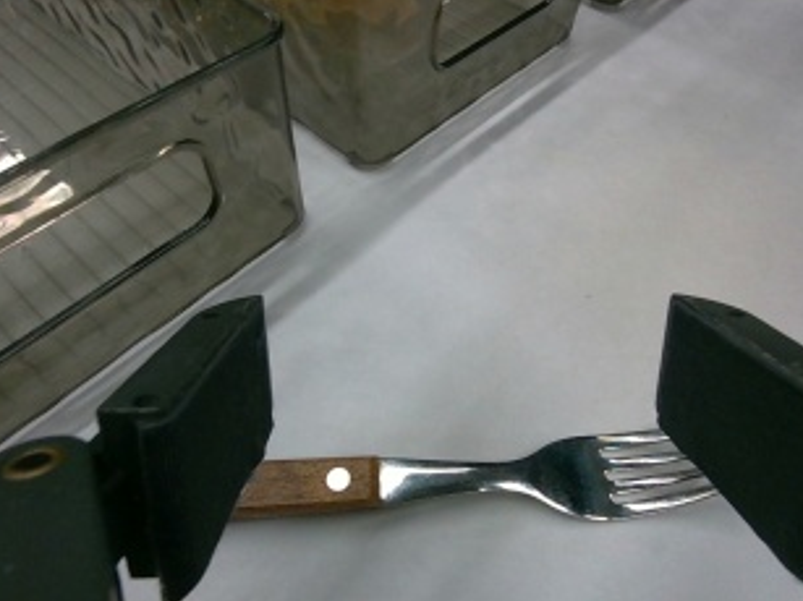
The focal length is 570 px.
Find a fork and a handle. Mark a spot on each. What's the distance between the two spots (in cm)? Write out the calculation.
Fork: pixel (610, 476), depth ≈ 16.2 cm
Handle: pixel (325, 484), depth ≈ 14.7 cm
Difference in the image plane ≈ 7.9 cm
Depth difference = 16.2 − 14.7 = 1.5 cm
Straight-line distance = √(difference in the image plane² + depth difference²) = √(7.9² + 1.5²) = 8.0 cm
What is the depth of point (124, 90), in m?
0.25
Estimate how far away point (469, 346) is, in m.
0.19
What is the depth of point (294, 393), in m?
0.17
